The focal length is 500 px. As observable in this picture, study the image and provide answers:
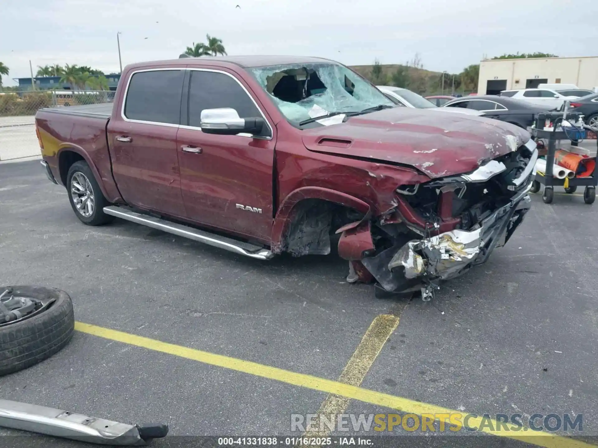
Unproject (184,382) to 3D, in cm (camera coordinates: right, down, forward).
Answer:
(-71, 99, 313)

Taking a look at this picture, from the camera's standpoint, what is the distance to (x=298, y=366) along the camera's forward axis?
10.8 ft

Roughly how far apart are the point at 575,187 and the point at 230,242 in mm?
5700

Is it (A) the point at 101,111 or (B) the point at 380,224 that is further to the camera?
(A) the point at 101,111

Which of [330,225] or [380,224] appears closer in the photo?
[380,224]

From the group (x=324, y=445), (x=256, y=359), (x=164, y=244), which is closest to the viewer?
(x=324, y=445)

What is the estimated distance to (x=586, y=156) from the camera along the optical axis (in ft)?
23.7

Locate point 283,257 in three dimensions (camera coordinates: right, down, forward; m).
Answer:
(-0.16, 0.35, 5.26)

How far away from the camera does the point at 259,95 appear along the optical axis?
438cm

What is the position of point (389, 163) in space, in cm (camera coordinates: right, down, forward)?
(63, -42, 352)

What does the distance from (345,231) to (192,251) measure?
222cm

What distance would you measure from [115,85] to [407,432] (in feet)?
156

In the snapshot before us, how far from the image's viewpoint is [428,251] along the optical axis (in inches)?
143

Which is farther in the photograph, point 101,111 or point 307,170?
point 101,111

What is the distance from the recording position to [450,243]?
11.9 ft

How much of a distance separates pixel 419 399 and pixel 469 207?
1779 millimetres

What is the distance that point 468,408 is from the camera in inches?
111

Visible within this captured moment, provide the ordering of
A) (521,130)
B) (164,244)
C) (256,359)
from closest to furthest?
(256,359), (521,130), (164,244)

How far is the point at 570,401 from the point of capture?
285 cm

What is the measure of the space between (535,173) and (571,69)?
4235 cm

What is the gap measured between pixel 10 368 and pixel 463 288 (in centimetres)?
350

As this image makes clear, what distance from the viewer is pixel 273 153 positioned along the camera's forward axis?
4.19 metres

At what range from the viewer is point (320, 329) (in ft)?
12.3
